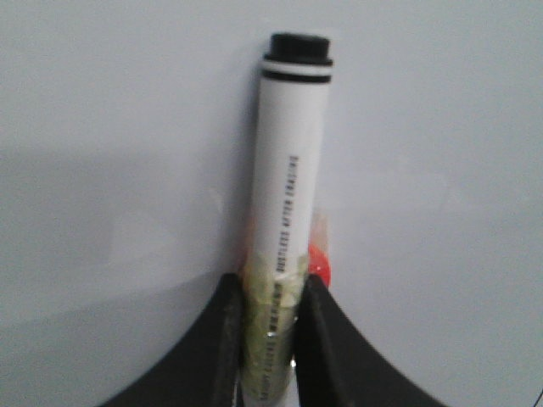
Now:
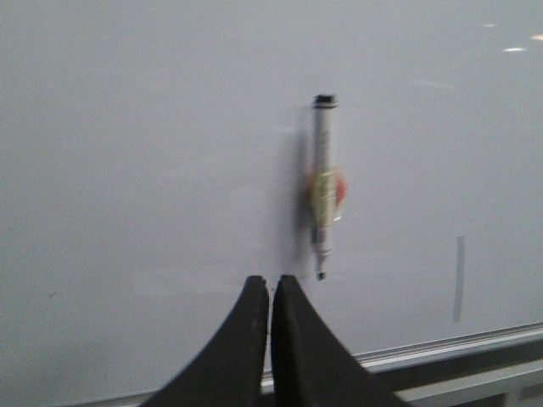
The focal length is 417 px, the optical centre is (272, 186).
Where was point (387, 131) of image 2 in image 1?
[484, 205]
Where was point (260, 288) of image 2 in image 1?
on the gripper
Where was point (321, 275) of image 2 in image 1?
out of view
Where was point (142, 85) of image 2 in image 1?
out of view
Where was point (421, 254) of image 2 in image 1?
[513, 376]
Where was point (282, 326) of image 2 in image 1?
on the gripper
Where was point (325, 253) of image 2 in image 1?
out of view
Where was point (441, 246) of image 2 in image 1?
out of view
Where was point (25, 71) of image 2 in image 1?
out of view
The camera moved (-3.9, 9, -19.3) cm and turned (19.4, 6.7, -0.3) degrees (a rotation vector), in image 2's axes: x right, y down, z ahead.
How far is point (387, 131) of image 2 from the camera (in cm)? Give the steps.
In image 1: (484, 205)
Lens distortion: small
Corrected for the turn = (484, 205) rotated by (-19.4, -6.7, 0.3) degrees = (438, 351)
Shift in y = 351 − 131 = 220 px
Pixels from centre = 351 − 186 = 165 px
Depth = (focal length × move down − pixels from centre × move ahead) / shift = (417 × 9 − 165 × (-19.3)) / 220 = (3753 − (-3184.5)) / 220 = 6937.5 / 220 = 31.5 cm
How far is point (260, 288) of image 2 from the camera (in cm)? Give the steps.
In image 1: it moves with the camera, so can't triangulate
Depth ≈ 10.2 cm
